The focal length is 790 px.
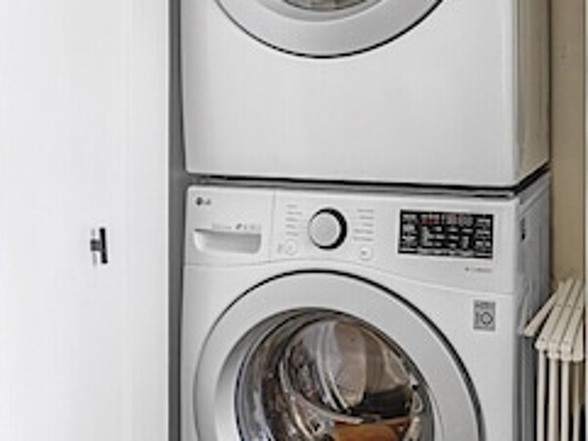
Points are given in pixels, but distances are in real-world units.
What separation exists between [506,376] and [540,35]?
0.82m

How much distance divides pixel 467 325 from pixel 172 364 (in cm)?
72

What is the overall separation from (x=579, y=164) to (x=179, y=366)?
121cm

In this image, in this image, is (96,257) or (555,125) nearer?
(96,257)

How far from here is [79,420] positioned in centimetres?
143

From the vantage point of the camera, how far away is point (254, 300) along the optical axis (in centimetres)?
160

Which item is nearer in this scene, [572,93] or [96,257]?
[96,257]

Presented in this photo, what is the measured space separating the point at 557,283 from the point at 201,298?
96cm

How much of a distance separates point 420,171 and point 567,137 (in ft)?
2.93

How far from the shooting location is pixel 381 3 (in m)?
1.44

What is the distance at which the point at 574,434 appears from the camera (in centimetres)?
151

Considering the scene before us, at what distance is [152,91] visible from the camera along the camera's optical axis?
157 cm

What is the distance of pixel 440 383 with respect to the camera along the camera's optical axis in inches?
57.2

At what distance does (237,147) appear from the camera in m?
1.63

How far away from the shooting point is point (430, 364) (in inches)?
57.3

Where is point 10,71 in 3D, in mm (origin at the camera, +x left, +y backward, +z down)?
(424, -1196, -227)

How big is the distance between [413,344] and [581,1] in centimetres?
122

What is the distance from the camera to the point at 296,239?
5.13 ft

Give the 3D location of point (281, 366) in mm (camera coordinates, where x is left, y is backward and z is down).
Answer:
(21, -1706, 300)

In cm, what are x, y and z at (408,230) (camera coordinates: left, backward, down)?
(-22, -147, 1)

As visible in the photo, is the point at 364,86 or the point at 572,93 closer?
the point at 364,86
